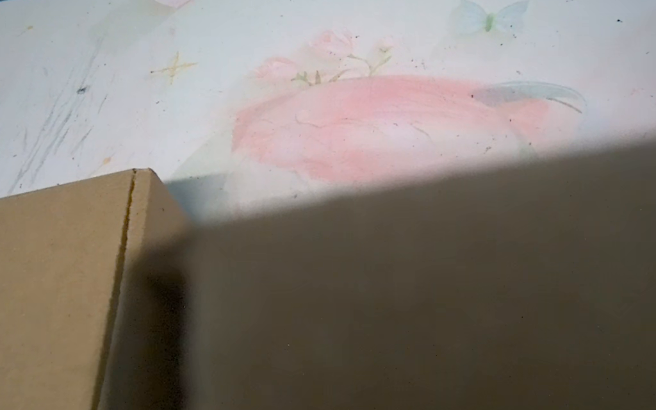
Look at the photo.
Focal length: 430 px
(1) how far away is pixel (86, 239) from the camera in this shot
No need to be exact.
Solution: approximately 168 mm
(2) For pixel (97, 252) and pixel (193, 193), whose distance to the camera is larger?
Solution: pixel (193, 193)
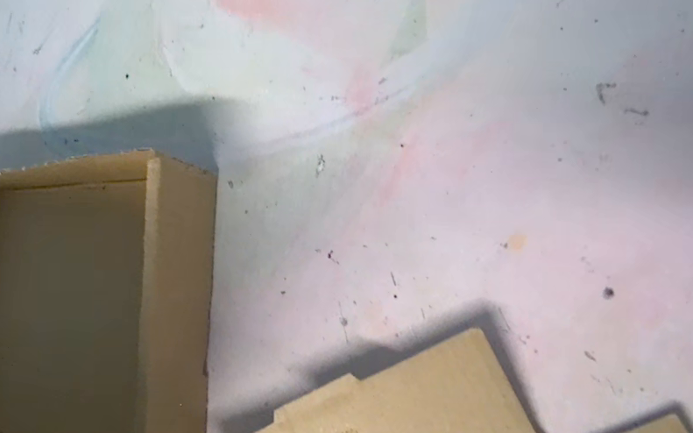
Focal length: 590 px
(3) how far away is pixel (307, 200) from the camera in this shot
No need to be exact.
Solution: approximately 257 mm
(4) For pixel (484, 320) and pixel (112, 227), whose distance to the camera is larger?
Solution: pixel (112, 227)
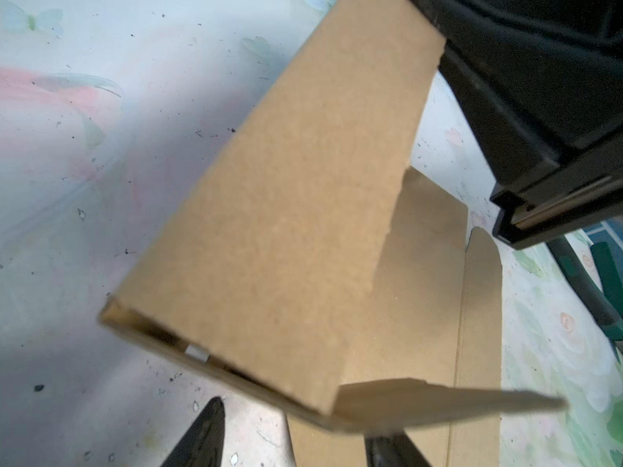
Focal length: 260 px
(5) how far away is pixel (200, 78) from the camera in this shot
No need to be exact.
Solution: approximately 256 mm
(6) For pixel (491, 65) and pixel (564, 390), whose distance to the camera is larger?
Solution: pixel (564, 390)
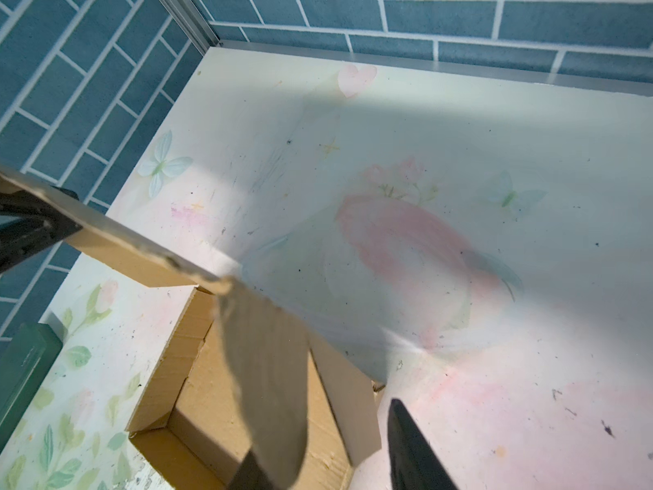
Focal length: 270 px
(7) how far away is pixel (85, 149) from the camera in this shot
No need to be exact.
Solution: approximately 469 mm
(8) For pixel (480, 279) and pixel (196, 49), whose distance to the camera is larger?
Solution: pixel (196, 49)
